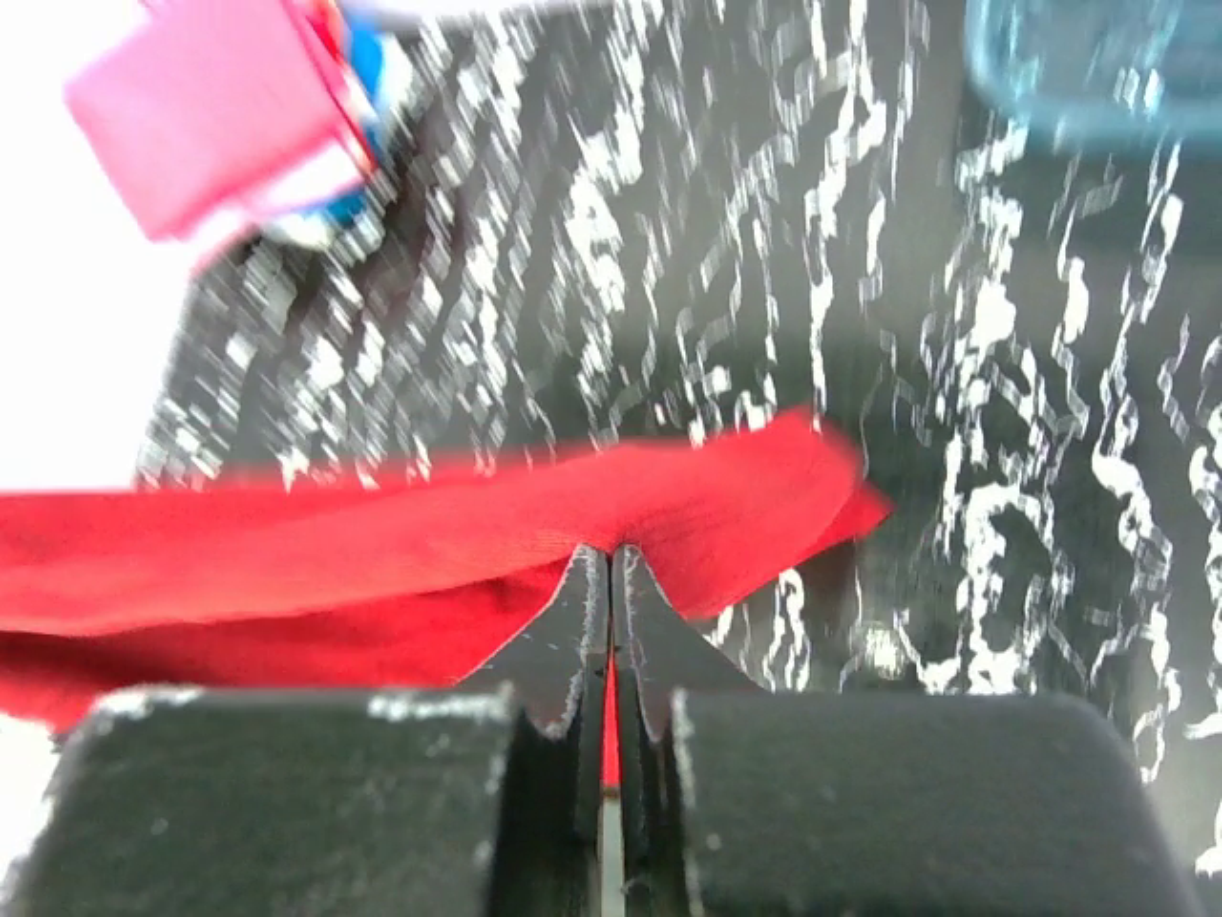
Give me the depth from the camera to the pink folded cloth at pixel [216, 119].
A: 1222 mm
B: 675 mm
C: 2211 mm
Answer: B
